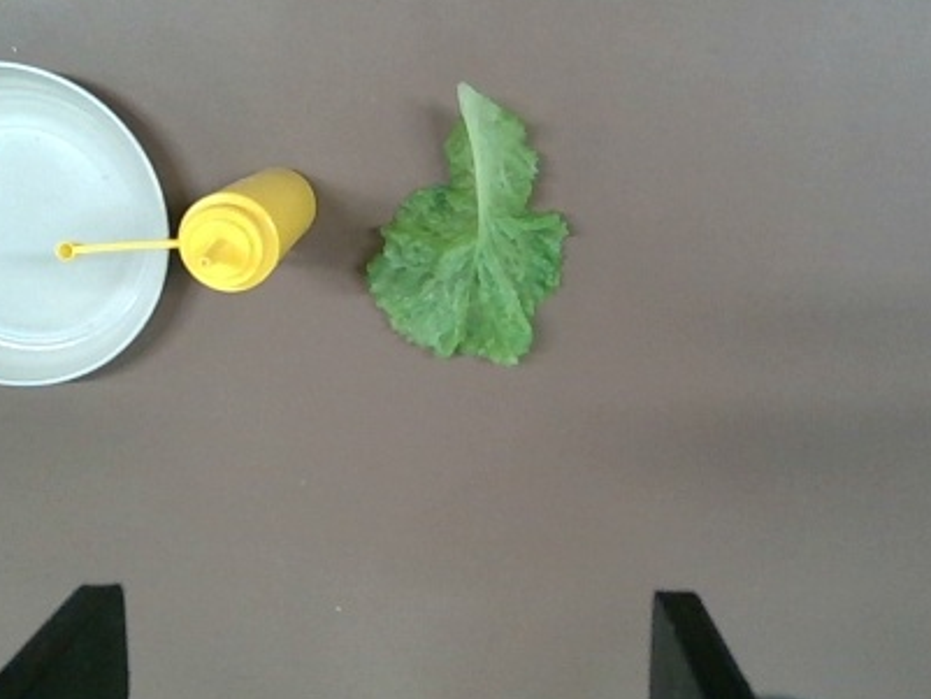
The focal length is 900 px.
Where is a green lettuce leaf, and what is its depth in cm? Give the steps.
Location: (463, 270)
Edges: (425, 346), (532, 148)
Size in pixels = √((532 − 425)² + (346 − 148)²) = 225 px
Real size ≈ 14.0 cm
Distance = focal length × real size / size in pixels = 900 × 14.0 / 225 = 56.0 cm
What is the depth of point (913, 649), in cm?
61.9
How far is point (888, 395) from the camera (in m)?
0.580
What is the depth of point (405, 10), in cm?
53.4
